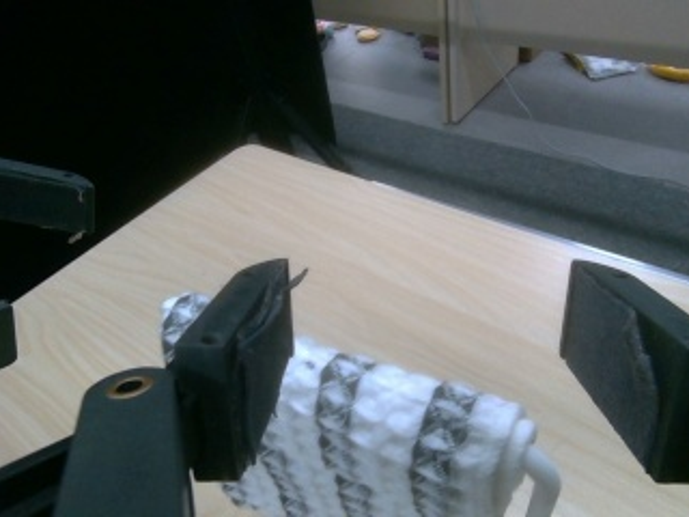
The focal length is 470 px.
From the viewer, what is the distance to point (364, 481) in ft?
0.55

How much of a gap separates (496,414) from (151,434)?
0.10 metres

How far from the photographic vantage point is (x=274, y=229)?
0.52 metres

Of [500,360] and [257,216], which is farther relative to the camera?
[257,216]

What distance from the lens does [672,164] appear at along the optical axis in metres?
1.38

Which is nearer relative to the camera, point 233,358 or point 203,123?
point 233,358

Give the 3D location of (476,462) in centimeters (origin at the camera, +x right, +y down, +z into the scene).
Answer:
(3.7, 5.7, 12.7)

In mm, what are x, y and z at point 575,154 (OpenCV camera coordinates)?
(770, -347, 1492)

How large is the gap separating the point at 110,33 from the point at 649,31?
1.36m

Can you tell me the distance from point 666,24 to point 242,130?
125.0 cm

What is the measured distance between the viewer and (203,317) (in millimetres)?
76

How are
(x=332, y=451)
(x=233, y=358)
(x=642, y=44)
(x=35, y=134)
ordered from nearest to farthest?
(x=233, y=358) < (x=332, y=451) < (x=35, y=134) < (x=642, y=44)

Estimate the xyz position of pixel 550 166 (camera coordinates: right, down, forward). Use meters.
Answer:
(0.669, -0.298, 1.468)

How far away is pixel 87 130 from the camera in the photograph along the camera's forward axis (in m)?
1.17

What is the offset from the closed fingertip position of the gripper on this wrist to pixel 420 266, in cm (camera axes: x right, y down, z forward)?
(5.5, 0.1, 33.4)

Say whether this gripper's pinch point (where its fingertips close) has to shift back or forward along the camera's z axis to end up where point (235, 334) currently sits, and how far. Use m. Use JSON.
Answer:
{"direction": "back", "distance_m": 0.039}

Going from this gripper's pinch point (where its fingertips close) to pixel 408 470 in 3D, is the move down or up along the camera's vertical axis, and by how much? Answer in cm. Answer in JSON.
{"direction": "down", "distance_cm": 5.8}

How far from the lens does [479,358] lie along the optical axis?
364 mm

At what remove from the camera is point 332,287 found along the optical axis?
447mm

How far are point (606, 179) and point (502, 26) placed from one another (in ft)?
1.89

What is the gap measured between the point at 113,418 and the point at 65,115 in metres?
1.27

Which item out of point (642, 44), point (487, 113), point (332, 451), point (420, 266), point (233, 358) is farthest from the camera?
point (487, 113)

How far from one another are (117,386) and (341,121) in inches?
75.25

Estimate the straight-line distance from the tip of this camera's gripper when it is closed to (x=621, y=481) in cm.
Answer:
26.9

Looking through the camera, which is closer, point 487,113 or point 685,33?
point 685,33

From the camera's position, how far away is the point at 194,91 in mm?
1365

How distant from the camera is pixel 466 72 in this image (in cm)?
164.5
